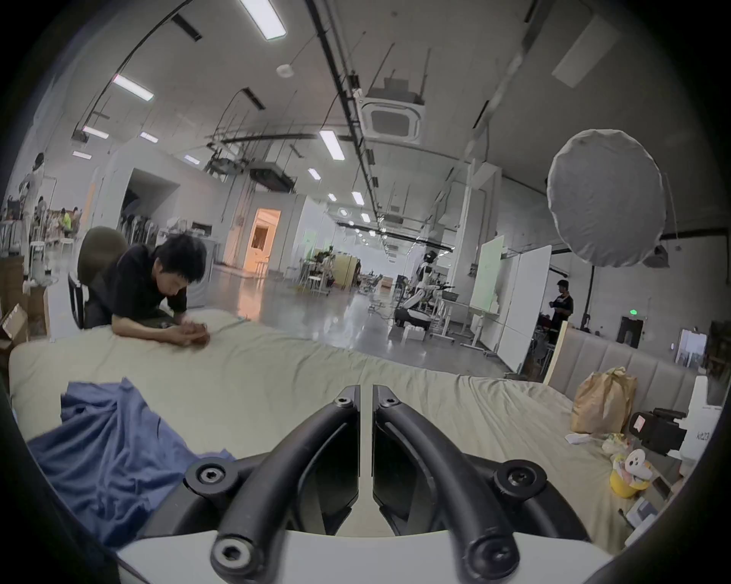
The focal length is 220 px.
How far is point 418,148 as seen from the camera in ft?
17.307

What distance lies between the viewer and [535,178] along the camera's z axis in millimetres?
4387

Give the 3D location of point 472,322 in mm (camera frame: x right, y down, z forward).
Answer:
(2565, 704, 4773)

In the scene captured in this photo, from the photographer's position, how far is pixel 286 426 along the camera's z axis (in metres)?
0.405

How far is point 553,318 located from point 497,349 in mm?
1370

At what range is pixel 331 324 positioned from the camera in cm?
332.1

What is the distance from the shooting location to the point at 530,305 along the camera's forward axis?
7.947 ft

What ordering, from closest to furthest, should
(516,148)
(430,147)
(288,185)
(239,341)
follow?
(239,341) → (516,148) → (430,147) → (288,185)

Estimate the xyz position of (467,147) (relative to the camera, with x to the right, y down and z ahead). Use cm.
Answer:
(238.8, -340.5, 397.0)

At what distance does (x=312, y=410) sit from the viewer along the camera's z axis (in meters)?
0.487

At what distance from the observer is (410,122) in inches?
102.62

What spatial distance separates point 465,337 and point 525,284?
1.981 metres

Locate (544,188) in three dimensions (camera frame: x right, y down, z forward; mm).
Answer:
(5404, -3153, 4566)

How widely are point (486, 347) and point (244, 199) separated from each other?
26.864 feet

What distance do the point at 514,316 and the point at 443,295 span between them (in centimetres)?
155.5

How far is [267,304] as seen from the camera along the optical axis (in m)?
3.566

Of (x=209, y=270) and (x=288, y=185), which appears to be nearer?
(x=209, y=270)

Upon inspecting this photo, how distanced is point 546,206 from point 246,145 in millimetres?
9947

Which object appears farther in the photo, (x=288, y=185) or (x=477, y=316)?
(x=288, y=185)

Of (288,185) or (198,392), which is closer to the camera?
(198,392)

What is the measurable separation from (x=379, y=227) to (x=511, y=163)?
4.813 metres

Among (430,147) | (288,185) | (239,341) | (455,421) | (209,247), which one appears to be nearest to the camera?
(455,421)

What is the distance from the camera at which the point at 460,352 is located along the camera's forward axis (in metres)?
3.179
